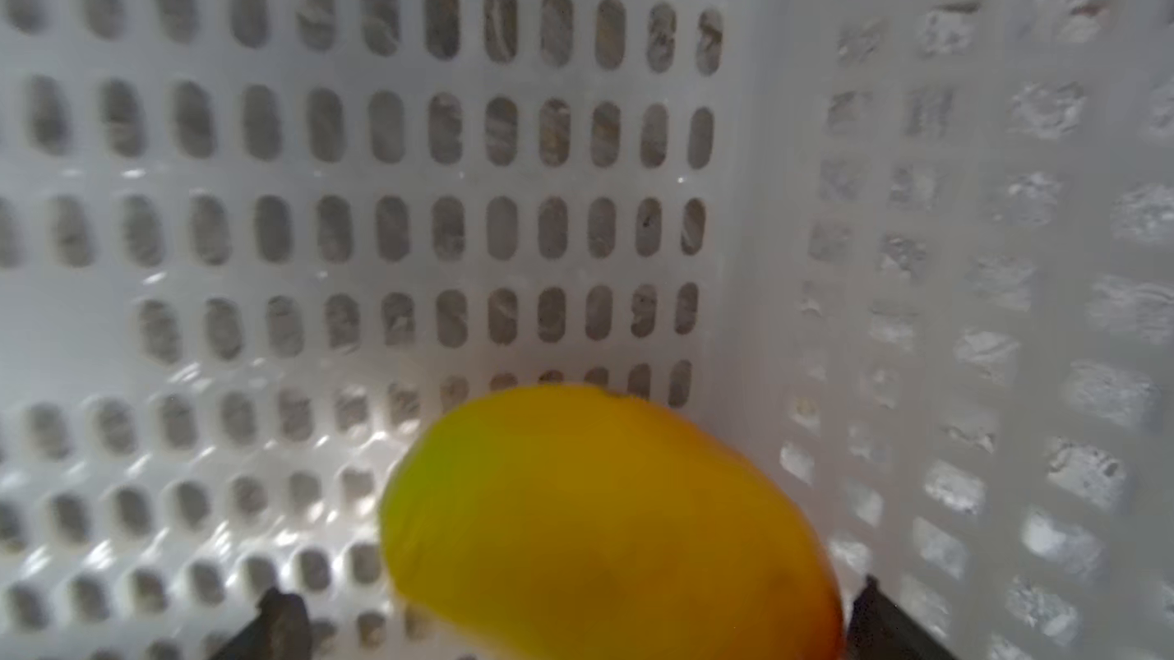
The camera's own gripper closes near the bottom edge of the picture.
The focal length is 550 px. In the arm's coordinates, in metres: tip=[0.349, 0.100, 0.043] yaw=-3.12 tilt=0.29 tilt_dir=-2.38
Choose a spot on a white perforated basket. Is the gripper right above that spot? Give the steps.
White perforated basket: at (886, 145)
Spot straight below the gripper: (549, 524)
Offset right in the image ≈ 0.049 m
Offset up in the image ≈ 0.074 m
Image right, in the arm's axes = (cos(yaw), sin(yaw)) = (cos(-3.12), sin(-3.12)) = (-1.000, -0.022)
Image up, in the arm's axes = (-sin(yaw), cos(yaw)) = (0.022, -1.000)
Move = offset right · image right + offset up · image up = 0.049 · (-1.000, -0.022) + 0.074 · (0.022, -1.000) = (-0.047, -0.075) m
New position = tip + move = (0.349, 0.100) + (-0.047, -0.075) = (0.302, 0.025) m
Length of the move = √((-0.047)² + (-0.075)²) = 0.089 m
Lined up (within 0.02 m)? 0.089 ≥ 0.02, so no
